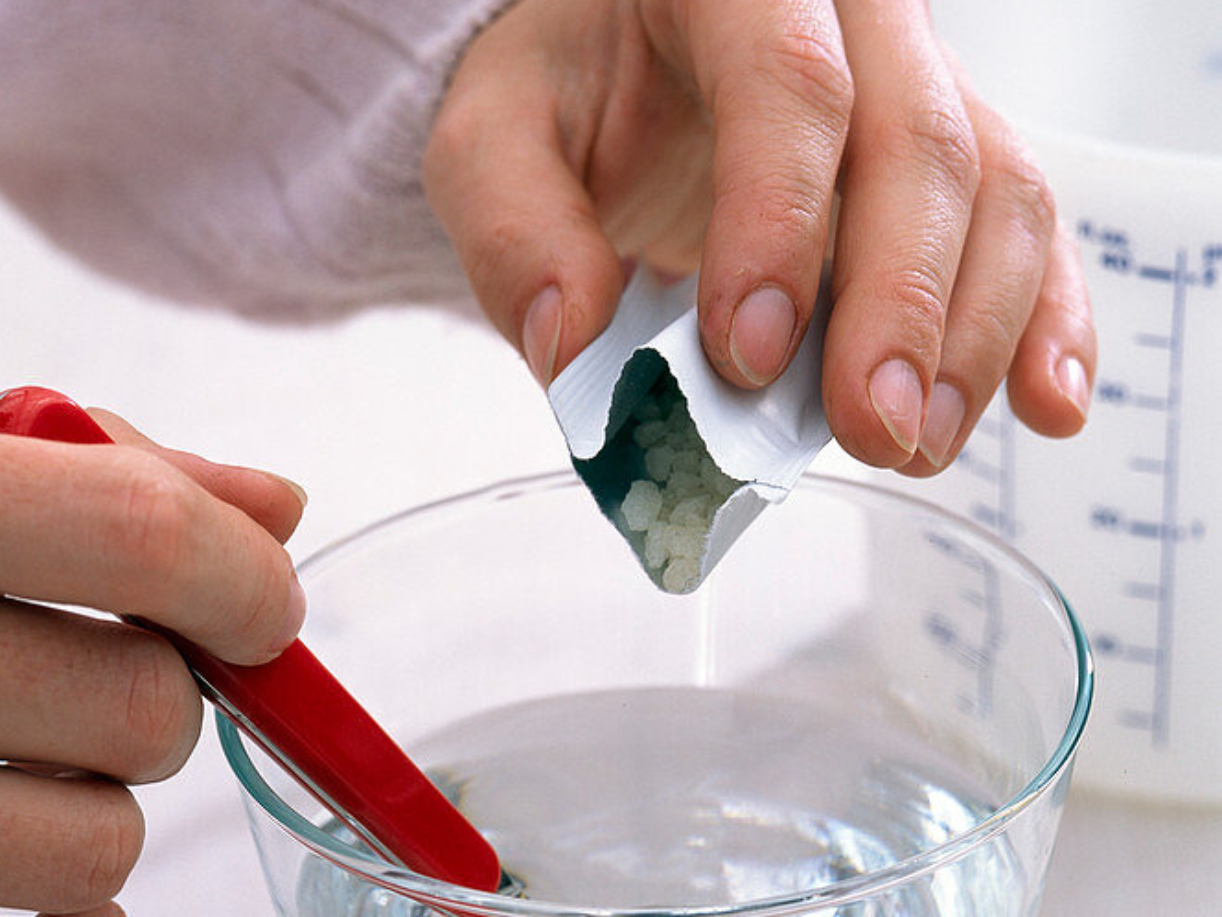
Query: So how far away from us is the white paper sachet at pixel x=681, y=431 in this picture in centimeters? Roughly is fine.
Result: 60 centimetres
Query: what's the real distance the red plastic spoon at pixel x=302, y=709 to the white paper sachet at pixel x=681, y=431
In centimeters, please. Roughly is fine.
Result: 8 centimetres
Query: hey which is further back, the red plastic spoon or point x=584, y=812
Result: point x=584, y=812
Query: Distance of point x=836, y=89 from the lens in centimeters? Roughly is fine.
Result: 64 centimetres
